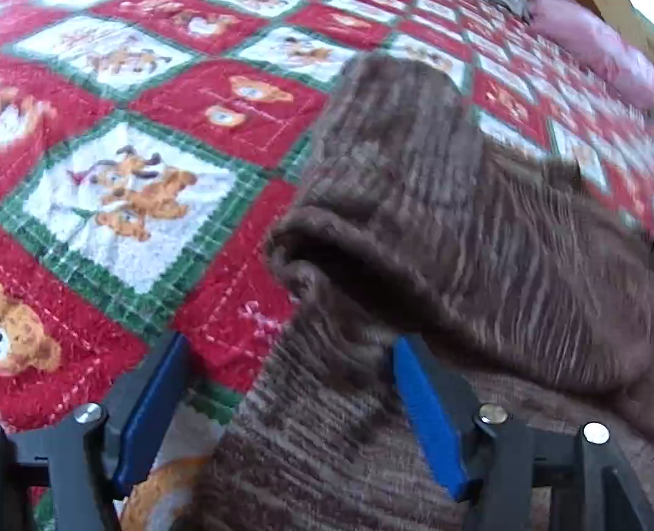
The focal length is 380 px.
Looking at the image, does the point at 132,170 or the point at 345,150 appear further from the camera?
the point at 345,150

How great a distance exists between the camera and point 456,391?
8.8 cm

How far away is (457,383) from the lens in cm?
9.1

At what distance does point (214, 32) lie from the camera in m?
0.250

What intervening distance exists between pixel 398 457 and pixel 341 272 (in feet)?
0.211

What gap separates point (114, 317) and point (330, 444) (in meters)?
0.077

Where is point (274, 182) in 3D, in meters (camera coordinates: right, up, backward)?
(-0.024, 0.038, -0.168)

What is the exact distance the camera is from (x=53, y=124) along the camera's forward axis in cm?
14.6

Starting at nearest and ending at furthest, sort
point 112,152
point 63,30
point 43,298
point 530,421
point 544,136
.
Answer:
point 43,298 → point 530,421 → point 112,152 → point 63,30 → point 544,136

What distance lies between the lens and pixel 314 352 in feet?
0.377

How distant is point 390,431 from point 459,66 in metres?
0.353

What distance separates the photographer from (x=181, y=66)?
8.26 inches

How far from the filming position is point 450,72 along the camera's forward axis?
0.312m

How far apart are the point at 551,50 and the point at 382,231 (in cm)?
103.5

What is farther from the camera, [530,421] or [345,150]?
[345,150]

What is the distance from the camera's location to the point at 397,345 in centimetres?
11.8

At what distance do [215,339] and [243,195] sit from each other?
0.221 ft

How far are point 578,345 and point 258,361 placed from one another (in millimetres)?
147

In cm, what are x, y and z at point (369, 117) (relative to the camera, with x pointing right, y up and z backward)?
(2.3, 7.6, -18.7)

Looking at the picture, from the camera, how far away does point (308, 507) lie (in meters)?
0.090

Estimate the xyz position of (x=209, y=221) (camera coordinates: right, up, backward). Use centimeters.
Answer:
(-4.6, 1.7, -14.4)

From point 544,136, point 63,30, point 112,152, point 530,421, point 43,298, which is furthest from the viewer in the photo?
point 544,136

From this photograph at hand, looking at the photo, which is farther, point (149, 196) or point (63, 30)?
point (63, 30)
